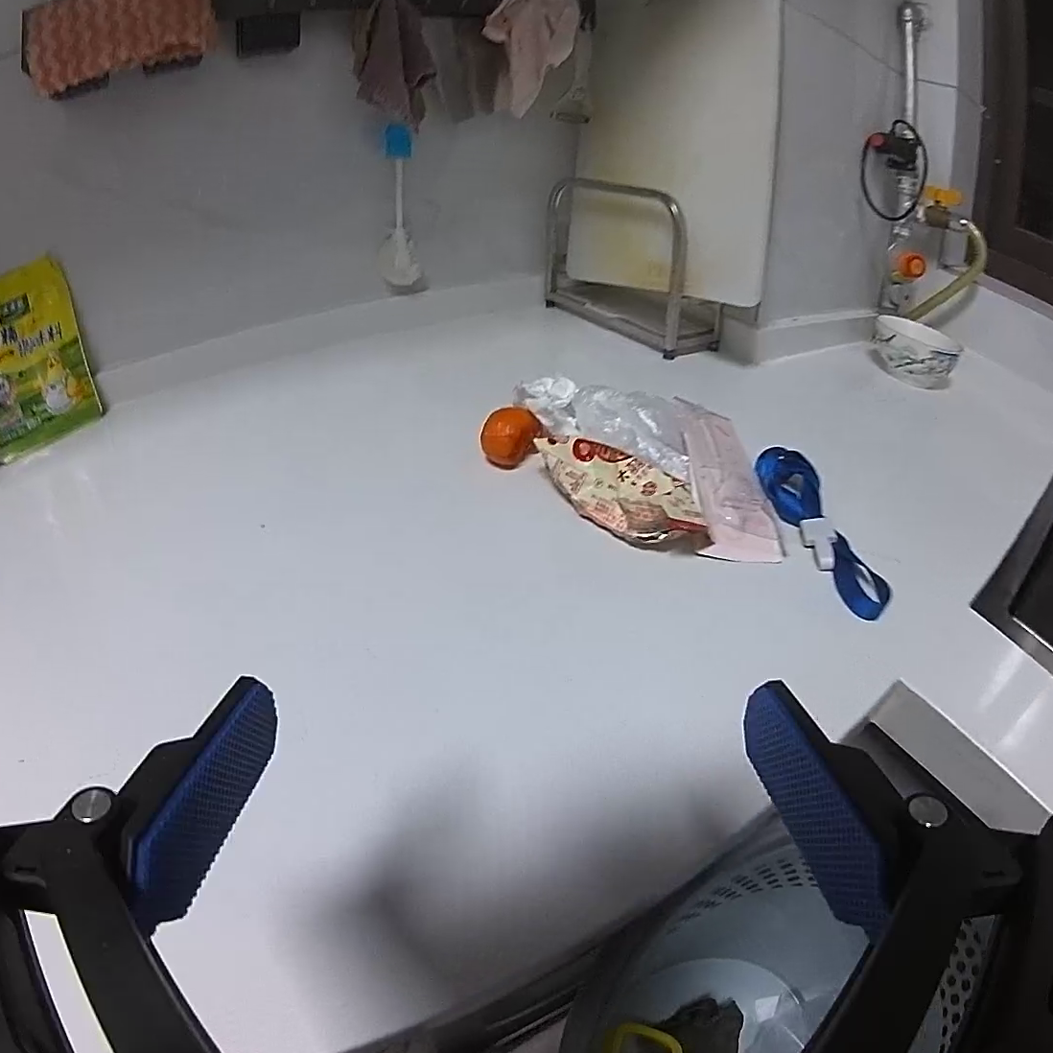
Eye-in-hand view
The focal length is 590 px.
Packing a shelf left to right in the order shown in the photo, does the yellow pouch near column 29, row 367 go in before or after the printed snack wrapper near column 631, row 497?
before
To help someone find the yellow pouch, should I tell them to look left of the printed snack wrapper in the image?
yes
